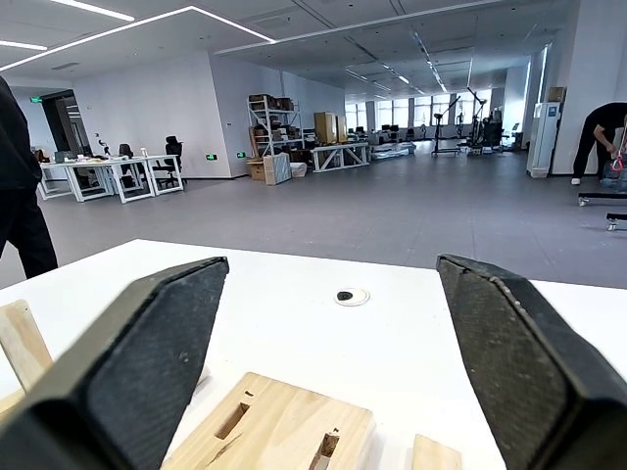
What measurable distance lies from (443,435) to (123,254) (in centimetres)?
80.4

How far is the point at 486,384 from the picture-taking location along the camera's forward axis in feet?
0.240

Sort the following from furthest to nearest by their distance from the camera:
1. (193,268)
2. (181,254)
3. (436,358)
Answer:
(181,254)
(436,358)
(193,268)

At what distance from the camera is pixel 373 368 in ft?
1.104

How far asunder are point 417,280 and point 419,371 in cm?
20.7

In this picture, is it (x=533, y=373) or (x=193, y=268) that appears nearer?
(x=533, y=373)

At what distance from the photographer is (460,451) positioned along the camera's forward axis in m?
0.244

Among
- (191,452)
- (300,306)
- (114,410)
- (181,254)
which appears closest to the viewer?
(114,410)

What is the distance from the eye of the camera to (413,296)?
469 mm

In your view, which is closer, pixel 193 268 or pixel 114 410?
pixel 114 410

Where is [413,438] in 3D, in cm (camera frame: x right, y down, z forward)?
(7.6, 16.5, 25.9)

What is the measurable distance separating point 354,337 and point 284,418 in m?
0.154

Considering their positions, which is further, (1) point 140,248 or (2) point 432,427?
(1) point 140,248

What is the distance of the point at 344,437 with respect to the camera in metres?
0.240

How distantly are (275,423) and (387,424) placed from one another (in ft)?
0.333

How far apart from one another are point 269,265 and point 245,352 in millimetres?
256

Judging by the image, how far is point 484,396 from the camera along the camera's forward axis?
0.244 ft

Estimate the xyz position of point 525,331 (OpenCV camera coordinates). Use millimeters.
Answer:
(39, 16, 59)

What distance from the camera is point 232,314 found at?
0.460 metres

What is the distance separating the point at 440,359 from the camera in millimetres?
341

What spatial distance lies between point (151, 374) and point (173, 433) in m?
0.017

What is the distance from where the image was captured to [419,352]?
35.3 cm

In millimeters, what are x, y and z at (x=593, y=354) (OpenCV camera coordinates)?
(47, 19, 52)
